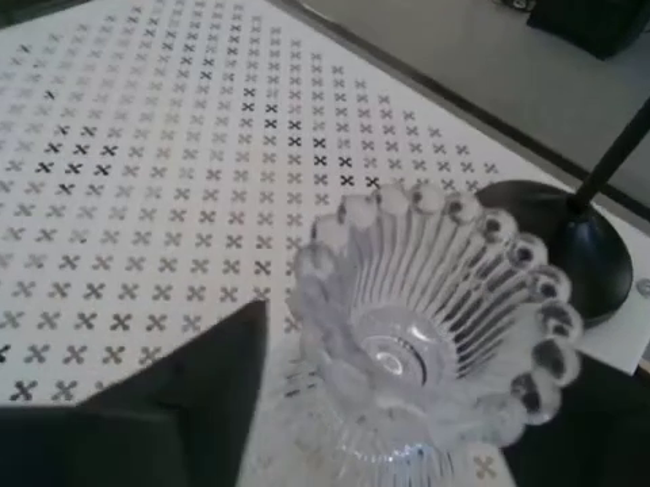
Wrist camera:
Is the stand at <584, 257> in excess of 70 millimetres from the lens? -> yes
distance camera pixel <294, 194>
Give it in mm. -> 184 millimetres
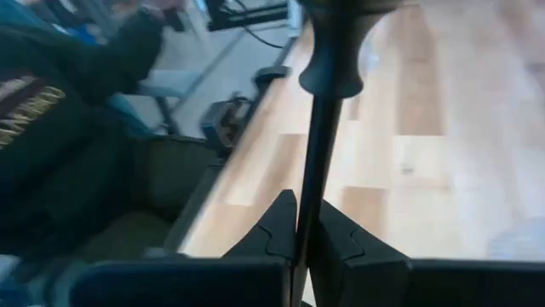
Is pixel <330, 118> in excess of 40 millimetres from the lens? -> yes
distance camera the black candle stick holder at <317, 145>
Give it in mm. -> 69 millimetres
